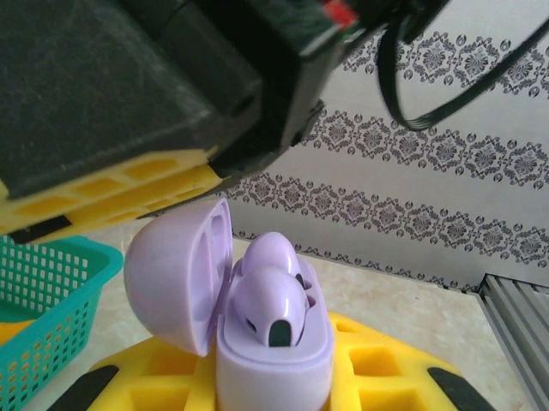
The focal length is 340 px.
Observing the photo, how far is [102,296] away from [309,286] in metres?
0.43

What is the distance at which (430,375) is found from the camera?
5.9 cm

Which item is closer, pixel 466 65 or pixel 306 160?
pixel 466 65

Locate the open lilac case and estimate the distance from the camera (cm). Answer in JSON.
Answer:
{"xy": [274, 368], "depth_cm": 4.9}

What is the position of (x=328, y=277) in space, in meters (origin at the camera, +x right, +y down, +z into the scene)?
(0.095, 0.110, 0.536)

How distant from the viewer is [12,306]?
379 mm

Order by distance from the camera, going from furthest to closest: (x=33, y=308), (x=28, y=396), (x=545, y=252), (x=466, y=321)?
(x=545, y=252) → (x=466, y=321) → (x=33, y=308) → (x=28, y=396)

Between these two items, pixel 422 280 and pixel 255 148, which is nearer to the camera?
pixel 255 148

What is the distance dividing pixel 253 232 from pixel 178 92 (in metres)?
0.64

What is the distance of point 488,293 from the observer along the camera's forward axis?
579 millimetres

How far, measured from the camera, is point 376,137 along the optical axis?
56.7 centimetres

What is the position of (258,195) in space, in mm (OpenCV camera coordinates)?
(-20, -25, 662)

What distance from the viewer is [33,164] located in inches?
2.11

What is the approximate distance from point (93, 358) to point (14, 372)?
0.10m

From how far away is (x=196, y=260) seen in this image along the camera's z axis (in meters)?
0.06

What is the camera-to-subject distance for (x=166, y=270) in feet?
0.18

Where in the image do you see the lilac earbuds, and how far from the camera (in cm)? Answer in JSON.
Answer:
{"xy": [266, 295], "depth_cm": 5.5}

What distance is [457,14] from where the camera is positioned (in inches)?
18.85

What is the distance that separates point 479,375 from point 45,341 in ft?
1.49
